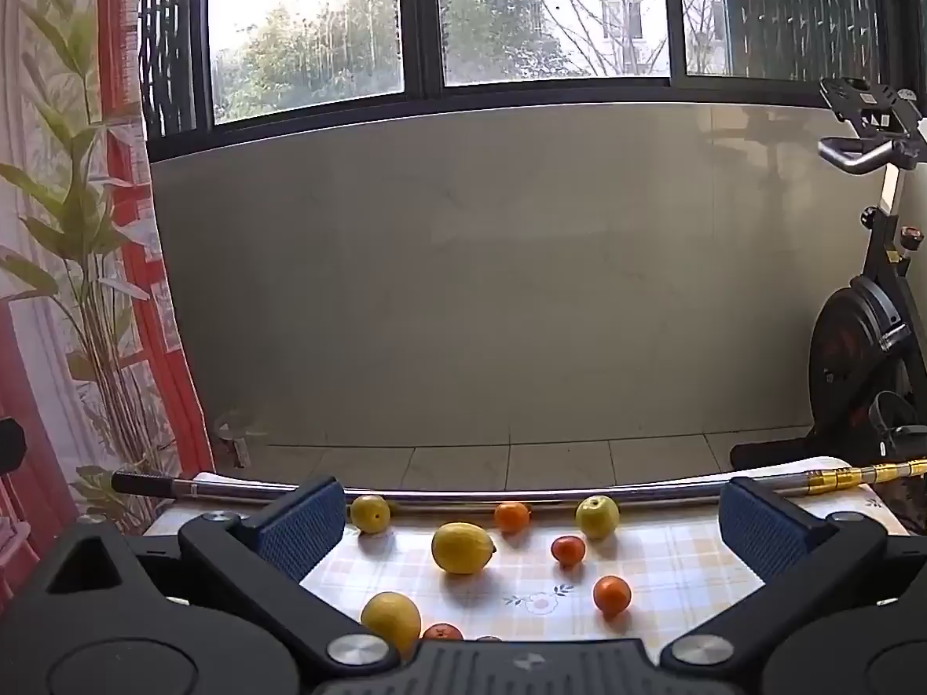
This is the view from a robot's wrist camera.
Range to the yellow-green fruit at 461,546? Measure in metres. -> Around 0.558 metres
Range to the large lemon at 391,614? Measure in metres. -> Around 0.460 metres
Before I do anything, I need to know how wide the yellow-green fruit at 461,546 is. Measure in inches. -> Around 2.5 inches
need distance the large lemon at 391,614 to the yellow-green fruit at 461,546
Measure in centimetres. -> Around 11.5 centimetres
